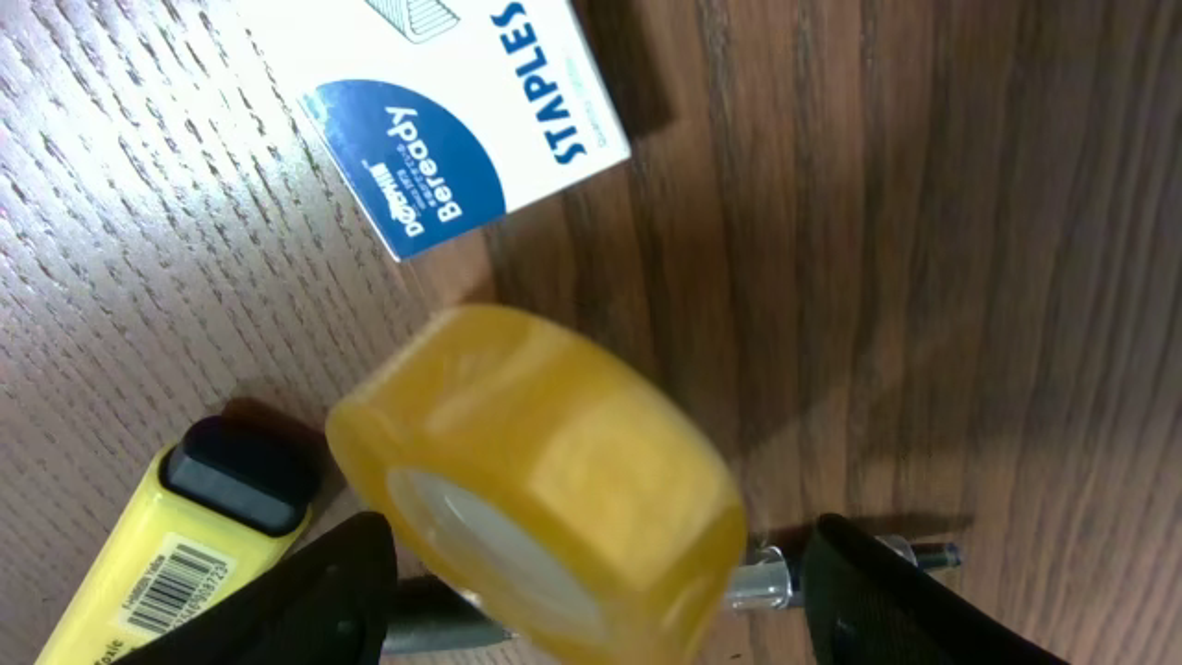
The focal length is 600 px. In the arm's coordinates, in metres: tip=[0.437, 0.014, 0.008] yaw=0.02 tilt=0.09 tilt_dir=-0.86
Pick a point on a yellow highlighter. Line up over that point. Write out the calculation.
Yellow highlighter: pixel (215, 514)
Where the gripper would land: (584, 469)
Gap right in the image ≈ -0.060 m
Gap up in the image ≈ 0.003 m
Image right, in the arm's axes = (cos(yaw), sin(yaw)) = (cos(0.02), sin(0.02)) = (1.000, 0.020)
Image up, in the arm's axes = (-sin(yaw), cos(yaw)) = (-0.020, 1.000)
Move = gap right × image right + gap up × image up = -0.060 × (1.000, 0.020) + 0.003 × (-0.020, 1.000) = (-0.060, 0.002) m
Target = tip + move = (0.437, 0.014) + (-0.060, 0.002) = (0.377, 0.016) m
Distance to move = √((-0.060)² + 0.002²) = 0.060 m
Already lined up (within 0.02 m)? 0.060 ≥ 0.02, so no
